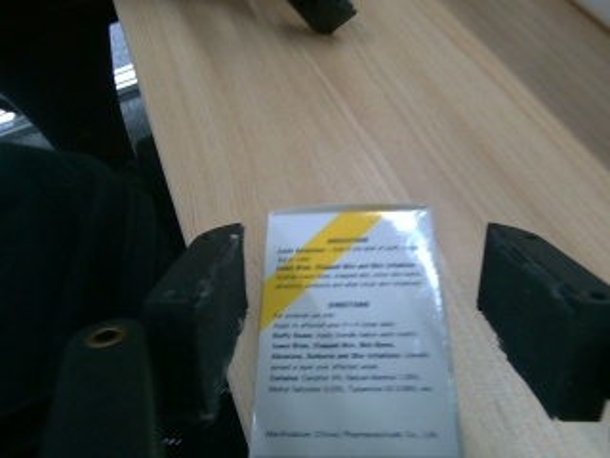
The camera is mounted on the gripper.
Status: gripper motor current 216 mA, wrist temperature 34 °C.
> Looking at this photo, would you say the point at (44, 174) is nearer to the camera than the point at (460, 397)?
no
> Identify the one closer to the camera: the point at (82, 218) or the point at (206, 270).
the point at (206, 270)
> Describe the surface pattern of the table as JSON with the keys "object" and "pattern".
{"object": "table", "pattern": "wood grain"}
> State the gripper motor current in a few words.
It is 216 mA.
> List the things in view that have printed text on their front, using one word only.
Box
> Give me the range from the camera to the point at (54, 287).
19.4 cm
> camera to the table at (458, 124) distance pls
18.2 cm
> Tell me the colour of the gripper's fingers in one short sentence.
The gripper's fingers are black.
